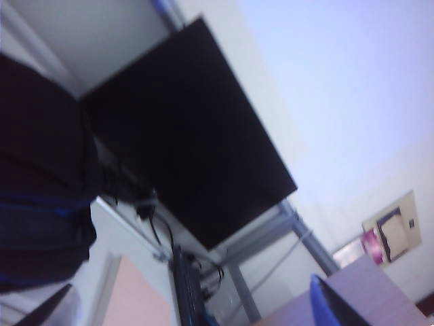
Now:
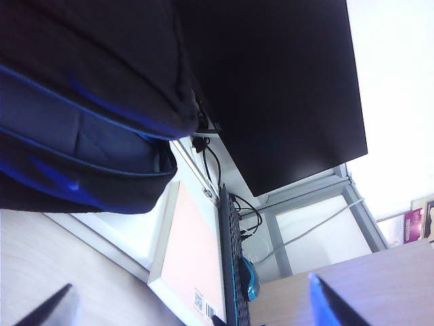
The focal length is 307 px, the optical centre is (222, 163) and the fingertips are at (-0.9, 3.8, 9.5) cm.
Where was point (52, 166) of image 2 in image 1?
out of view
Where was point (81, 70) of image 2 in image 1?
out of view
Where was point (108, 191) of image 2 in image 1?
[18, 266]
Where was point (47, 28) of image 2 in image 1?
out of view
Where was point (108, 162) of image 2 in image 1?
[18, 241]
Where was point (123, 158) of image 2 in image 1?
[39, 236]
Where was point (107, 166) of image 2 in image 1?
[17, 244]
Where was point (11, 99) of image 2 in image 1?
out of view
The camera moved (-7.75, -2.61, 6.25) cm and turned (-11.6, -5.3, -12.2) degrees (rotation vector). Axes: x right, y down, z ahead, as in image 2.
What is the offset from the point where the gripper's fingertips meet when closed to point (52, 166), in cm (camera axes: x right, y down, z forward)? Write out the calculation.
Same point in image 1: out of view, so can't triangulate
Depth ≈ 20.8 cm
Right of the camera = (x - centre x) × depth / focal length = (52 - 222) × 20.8 / 307 = -11.5 cm
Down from the camera = (y - centre y) × depth / focal length = (166 - 163) × 20.8 / 307 = 0.2 cm
From the fingertips = (right, down, depth) - fingertips = (-11.5, 0.2, 20.8) - (-0.9, 3.8, 9.5) = (-10.6, -3.6, 11.3) cm
Between the fingers? no
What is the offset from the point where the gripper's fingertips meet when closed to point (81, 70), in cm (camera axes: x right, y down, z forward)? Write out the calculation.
Same point in image 1: out of view, so can't triangulate
Depth ≈ 17.2 cm
Right of the camera = (x - centre x) × depth / focal length = (81 - 222) × 17.2 / 307 = -7.9 cm
Down from the camera = (y - centre y) × depth / focal length = (70 - 163) × 17.2 / 307 = -5.2 cm
From the fingertips = (right, down, depth) - fingertips = (-7.9, -5.2, 17.2) - (-0.9, 3.8, 9.5) = (-7.0, -9.0, 7.7) cm
Between the fingers? no
